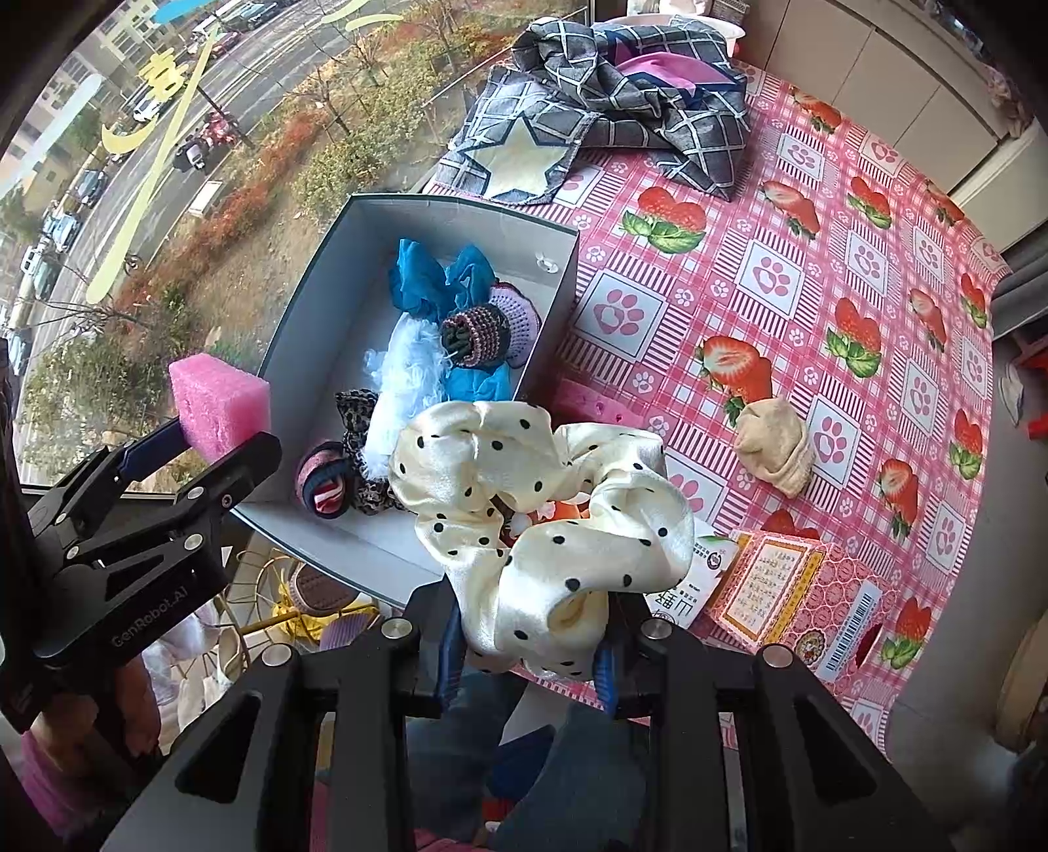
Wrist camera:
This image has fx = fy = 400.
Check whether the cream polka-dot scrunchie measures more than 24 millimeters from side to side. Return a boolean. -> true
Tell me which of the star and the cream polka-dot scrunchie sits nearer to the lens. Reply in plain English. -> The cream polka-dot scrunchie is closest.
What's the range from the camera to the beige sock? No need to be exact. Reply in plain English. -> Somewhere near 284 millimeters.
